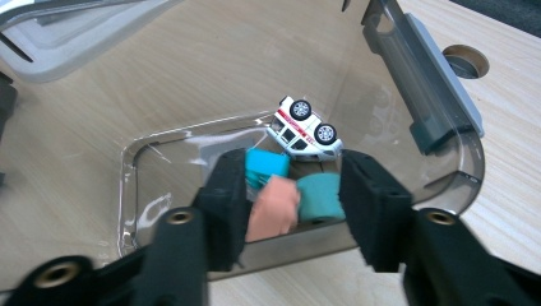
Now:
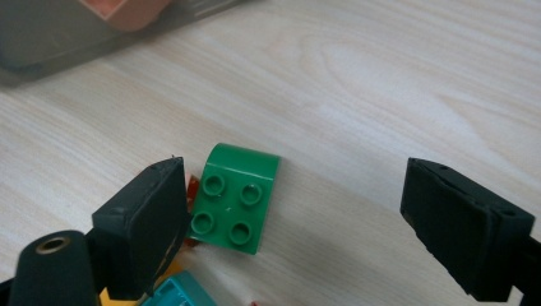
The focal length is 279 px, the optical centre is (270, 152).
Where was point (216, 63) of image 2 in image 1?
[291, 282]
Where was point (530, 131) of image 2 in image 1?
out of view
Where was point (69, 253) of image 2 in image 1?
on the gripper
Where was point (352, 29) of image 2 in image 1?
[399, 275]
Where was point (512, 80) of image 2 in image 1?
out of view
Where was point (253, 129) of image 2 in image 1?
out of view
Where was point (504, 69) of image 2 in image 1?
out of view
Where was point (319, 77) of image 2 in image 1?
out of view
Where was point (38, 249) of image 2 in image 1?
on the gripper
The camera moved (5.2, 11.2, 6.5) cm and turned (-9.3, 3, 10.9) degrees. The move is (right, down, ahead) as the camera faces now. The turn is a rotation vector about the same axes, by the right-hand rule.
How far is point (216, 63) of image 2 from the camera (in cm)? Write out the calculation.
In image 1: (291, 282)
Lens distortion: small
Without the rotation = (291, 282) rotated by (9.3, -3, -10.9) degrees = (294, 226)
Disparity in y = 226 - 63 = 163 px
Pixels from centre = 226 - 152 = 74 px
Depth = (focal length * move down - pixels from centre * move ahead) / disparity = (279 * 11.2 - 74 * 6.5) / 163 = (3124.8 - 481) / 163 = 2643.8 / 163 = 16.2 cm
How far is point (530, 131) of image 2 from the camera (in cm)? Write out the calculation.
In image 1: out of view, so can't triangulate
Estimated depth ≈ 14.2 cm
